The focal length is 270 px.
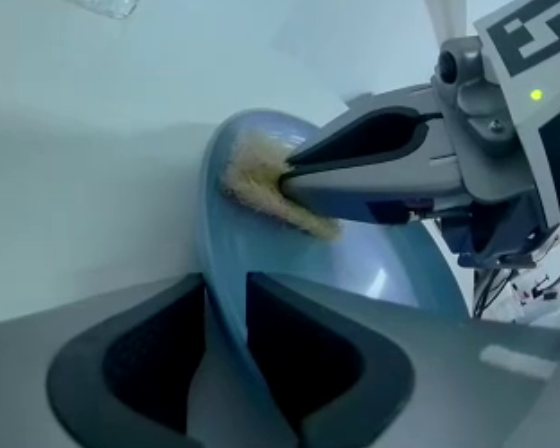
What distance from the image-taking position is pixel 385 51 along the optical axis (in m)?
1.203

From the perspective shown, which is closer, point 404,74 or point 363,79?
point 363,79

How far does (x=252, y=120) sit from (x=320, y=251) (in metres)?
0.107

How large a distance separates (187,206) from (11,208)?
0.287 feet

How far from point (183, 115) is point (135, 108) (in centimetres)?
4.1

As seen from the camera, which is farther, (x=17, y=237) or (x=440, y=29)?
(x=440, y=29)

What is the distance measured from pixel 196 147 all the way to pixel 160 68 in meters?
0.100

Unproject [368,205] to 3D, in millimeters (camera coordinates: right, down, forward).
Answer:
(48, -9, 148)

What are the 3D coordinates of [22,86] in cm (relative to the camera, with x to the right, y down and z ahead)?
(-14.6, -7.1, 9.6)

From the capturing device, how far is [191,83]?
0.714ft

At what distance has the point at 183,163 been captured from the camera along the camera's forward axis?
0.160 m

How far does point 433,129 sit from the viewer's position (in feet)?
0.456

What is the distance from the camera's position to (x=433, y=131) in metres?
0.139

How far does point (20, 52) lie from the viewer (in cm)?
10.1

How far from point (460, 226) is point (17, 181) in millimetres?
238

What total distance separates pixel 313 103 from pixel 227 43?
17.5 centimetres

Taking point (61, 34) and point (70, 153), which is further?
point (61, 34)

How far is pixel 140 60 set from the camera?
18.6 cm

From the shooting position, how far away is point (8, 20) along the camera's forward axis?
9.9 centimetres

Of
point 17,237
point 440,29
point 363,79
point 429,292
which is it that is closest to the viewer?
point 17,237

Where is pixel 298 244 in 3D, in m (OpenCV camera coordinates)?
(0.013, 0.014, 0.190)

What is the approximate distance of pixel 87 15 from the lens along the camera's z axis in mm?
166

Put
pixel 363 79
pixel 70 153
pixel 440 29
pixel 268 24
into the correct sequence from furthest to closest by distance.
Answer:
pixel 440 29 > pixel 363 79 > pixel 268 24 > pixel 70 153
